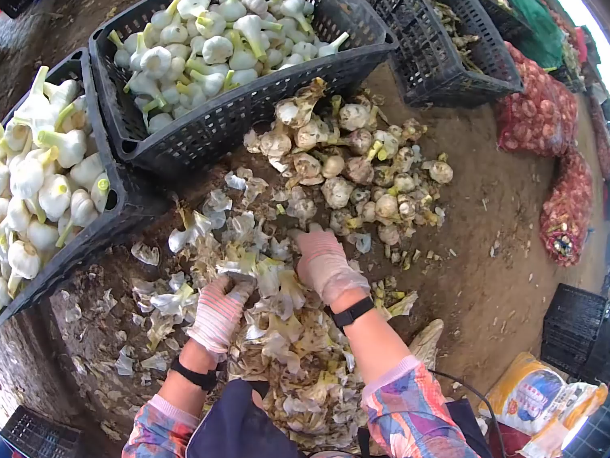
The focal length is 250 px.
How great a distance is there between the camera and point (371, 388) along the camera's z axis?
305mm

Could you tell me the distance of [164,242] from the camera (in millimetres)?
470

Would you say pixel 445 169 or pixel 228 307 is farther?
pixel 445 169

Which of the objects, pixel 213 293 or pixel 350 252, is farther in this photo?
pixel 350 252

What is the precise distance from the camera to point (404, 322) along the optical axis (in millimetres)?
586

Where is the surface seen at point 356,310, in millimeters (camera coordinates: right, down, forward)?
(80, 125, 363)

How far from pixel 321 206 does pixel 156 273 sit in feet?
1.248

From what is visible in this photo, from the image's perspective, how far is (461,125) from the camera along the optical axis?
559mm

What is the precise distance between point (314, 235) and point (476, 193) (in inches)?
20.43

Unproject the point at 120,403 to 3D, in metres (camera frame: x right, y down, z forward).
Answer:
(-0.494, 0.468, 0.398)

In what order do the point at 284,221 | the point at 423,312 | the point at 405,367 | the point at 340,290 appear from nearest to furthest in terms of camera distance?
the point at 405,367 < the point at 340,290 < the point at 284,221 < the point at 423,312

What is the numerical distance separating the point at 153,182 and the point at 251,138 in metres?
0.189

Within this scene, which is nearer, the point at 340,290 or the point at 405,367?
the point at 405,367

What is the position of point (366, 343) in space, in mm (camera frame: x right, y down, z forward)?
(93, 170, 334)

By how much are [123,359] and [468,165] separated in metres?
1.020

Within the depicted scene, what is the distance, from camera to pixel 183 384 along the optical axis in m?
0.269

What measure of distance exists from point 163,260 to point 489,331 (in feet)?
3.416

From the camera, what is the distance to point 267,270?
0.452 metres

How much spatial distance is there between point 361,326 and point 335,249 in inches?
5.81

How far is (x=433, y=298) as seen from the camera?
2.054ft

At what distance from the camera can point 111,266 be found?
409mm

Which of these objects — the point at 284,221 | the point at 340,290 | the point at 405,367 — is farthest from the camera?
the point at 284,221

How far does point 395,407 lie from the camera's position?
0.790 feet
